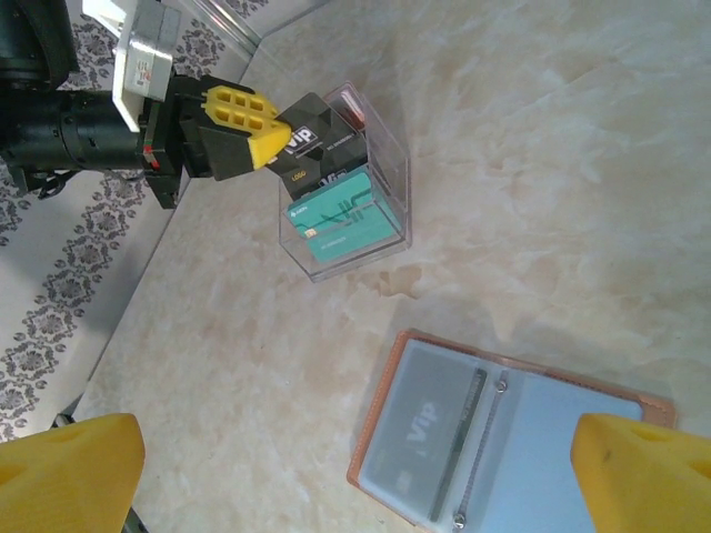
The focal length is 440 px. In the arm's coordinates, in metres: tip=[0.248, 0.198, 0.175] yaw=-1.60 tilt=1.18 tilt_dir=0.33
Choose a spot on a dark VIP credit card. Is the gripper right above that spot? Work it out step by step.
Dark VIP credit card: pixel (314, 142)
Where the gripper would land: (589, 501)
Gap right in the picture ≈ -0.110 m
Gap up in the picture ≈ 0.256 m
Picture right, in the arm's axes = (cos(yaw), sin(yaw)) = (cos(-1.60), sin(-1.60)) = (-0.029, -1.000)
Picture up, in the arm's axes = (-sin(yaw), cos(yaw)) = (1.000, -0.029)
Move = gap right × picture right + gap up × picture up = -0.110 × (-0.029, -1.000) + 0.256 × (1.000, -0.029) = (0.259, 0.103) m
Target = tip + move = (0.248, 0.198) + (0.259, 0.103) = (0.507, 0.301) m
Distance to move = √(0.259² + 0.103²) = 0.279 m
Lined up (within 0.02 m)? 0.279 ≥ 0.02, so no
